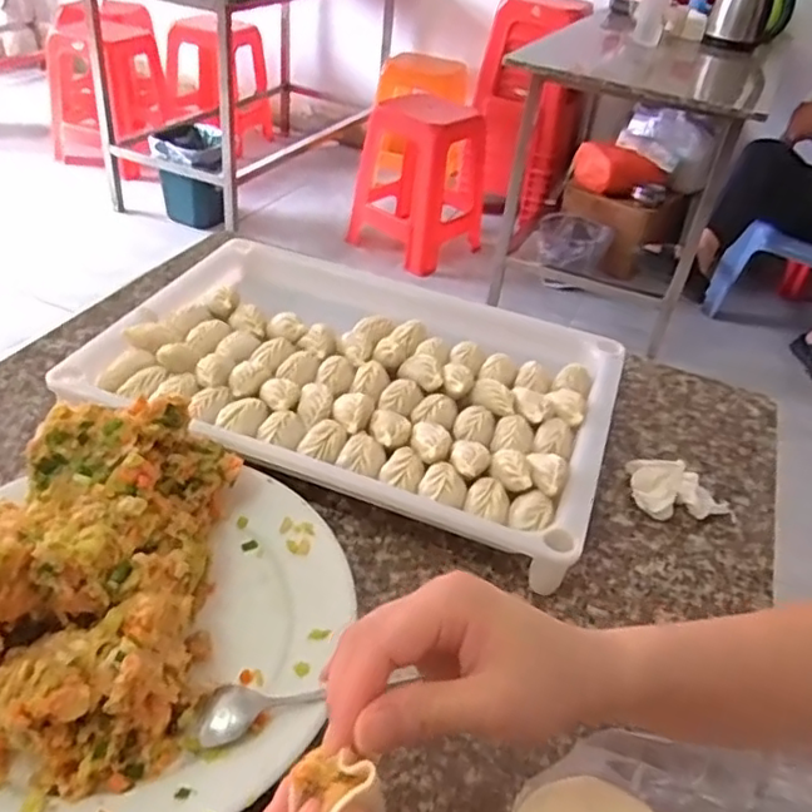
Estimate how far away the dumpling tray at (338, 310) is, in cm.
57.1
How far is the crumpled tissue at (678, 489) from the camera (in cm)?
52.2
